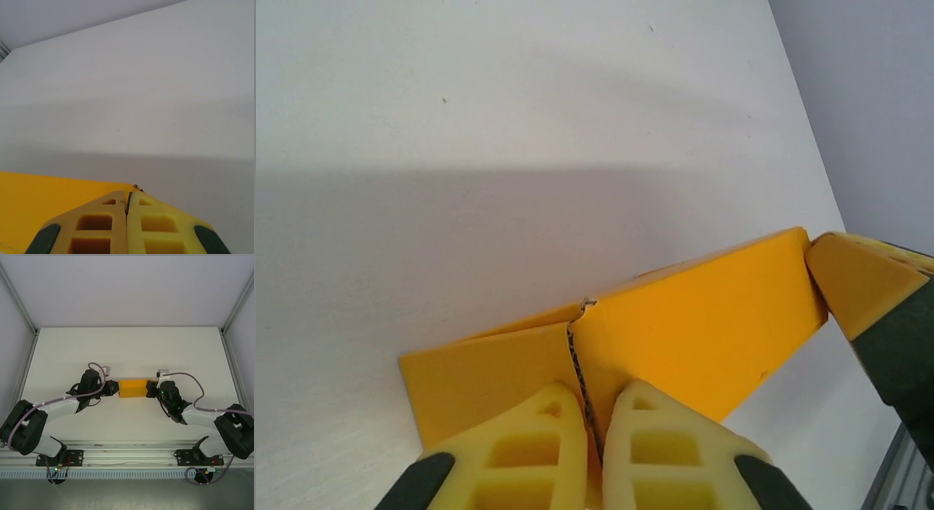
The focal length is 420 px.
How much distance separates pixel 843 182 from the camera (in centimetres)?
60.9

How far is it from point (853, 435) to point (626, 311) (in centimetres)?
44.9

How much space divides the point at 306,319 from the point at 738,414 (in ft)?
0.883

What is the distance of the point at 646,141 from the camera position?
0.307m

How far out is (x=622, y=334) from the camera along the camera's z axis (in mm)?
98

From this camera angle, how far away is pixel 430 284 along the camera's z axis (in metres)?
0.173

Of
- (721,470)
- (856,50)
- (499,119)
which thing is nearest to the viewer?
(721,470)

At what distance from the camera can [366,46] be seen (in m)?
0.180

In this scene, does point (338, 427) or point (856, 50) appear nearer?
point (338, 427)

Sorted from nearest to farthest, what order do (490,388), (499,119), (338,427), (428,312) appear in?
(490,388), (338,427), (428,312), (499,119)

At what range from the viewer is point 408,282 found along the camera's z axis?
16.7cm

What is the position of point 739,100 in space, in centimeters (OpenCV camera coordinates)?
(16.1, -16.7, 44.7)

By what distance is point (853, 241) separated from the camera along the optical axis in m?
0.171

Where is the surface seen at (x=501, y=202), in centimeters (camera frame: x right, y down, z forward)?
(-4.4, -2.6, 20.8)

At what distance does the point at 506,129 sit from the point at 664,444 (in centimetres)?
18.8

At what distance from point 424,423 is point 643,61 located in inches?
11.89

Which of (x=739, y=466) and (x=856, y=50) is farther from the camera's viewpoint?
(x=856, y=50)

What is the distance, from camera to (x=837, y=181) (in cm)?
61.6

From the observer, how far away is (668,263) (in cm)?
28.7

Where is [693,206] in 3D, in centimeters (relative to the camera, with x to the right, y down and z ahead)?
(8.0, -3.8, 32.8)

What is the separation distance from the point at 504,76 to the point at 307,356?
6.61 inches

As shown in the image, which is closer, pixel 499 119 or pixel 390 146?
pixel 390 146
